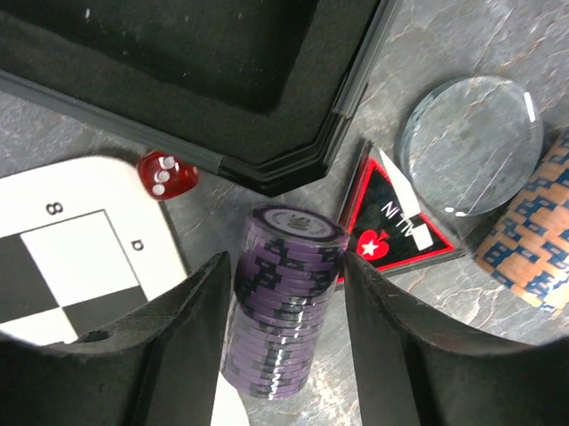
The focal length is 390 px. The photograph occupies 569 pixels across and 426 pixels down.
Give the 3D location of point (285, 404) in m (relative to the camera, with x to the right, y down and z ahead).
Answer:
(0.001, 0.100, 0.200)

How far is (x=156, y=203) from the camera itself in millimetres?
157

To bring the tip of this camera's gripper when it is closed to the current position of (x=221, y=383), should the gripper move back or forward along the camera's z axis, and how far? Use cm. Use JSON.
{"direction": "forward", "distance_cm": 4.2}

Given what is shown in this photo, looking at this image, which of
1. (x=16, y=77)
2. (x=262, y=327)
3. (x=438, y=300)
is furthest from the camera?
(x=438, y=300)

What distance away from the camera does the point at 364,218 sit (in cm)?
16.2

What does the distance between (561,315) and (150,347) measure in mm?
217

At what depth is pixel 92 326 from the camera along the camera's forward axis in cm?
17.4

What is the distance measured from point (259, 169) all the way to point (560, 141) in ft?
0.424

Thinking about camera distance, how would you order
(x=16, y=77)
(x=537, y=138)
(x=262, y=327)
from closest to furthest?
(x=16, y=77)
(x=262, y=327)
(x=537, y=138)

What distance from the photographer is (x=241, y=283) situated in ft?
0.460

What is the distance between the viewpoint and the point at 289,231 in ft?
0.442

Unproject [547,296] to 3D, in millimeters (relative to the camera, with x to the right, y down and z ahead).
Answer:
(100, 32, 143)

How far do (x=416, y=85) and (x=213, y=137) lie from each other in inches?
3.78

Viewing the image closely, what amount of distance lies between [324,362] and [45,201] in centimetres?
14.6

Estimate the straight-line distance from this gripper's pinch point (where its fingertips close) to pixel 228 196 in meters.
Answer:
0.038

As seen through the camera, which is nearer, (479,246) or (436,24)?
(436,24)

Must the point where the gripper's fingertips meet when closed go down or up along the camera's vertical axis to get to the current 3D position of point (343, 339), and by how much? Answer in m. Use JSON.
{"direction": "down", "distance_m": 0.044}

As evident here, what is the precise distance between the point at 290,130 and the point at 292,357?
0.085 metres

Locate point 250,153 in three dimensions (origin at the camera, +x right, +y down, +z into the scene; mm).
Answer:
(-9, -15, 99)

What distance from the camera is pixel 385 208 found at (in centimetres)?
16.1

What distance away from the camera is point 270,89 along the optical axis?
0.101 m

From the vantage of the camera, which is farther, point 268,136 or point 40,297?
point 40,297

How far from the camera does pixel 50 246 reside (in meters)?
0.161

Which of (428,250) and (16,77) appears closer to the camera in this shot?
(16,77)

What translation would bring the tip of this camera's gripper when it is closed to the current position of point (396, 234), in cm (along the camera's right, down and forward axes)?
(4.7, -1.0, 1.6)

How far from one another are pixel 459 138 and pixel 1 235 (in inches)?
7.52

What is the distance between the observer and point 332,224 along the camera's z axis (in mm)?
149
